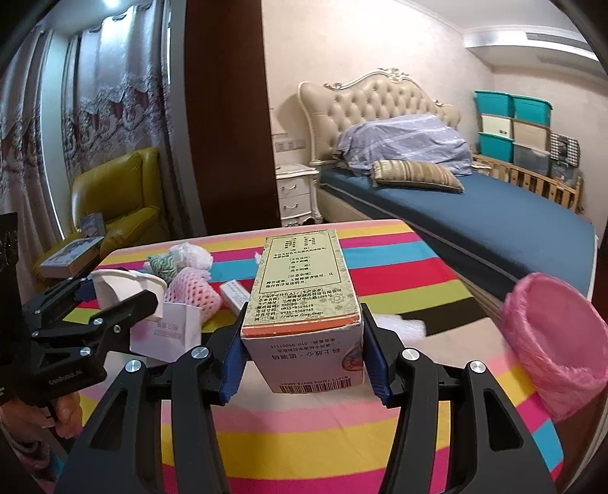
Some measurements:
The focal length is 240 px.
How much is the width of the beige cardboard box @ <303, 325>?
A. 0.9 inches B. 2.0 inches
B
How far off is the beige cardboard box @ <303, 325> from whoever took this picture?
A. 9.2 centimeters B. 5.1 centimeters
A
